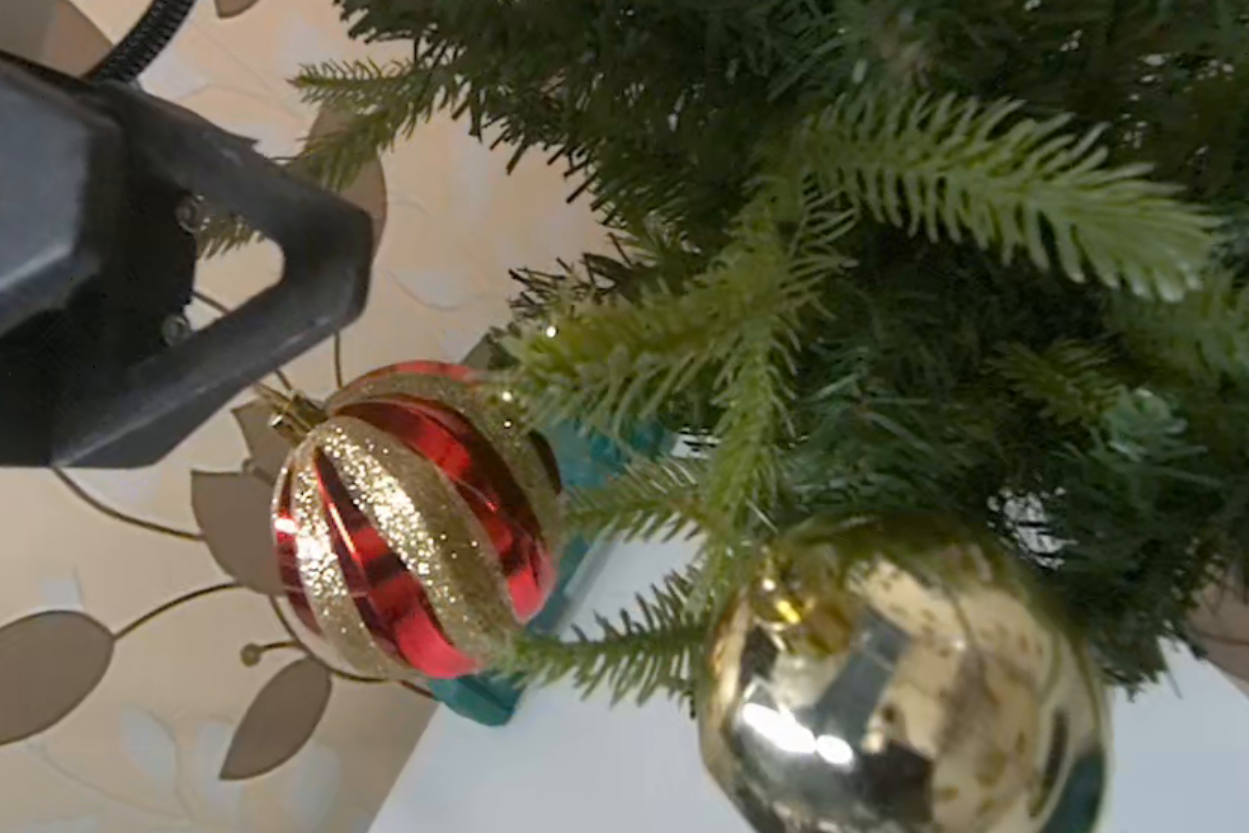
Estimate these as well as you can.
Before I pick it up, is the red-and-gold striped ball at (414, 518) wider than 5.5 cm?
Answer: Yes.
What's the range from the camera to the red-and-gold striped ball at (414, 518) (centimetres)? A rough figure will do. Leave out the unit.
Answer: 23
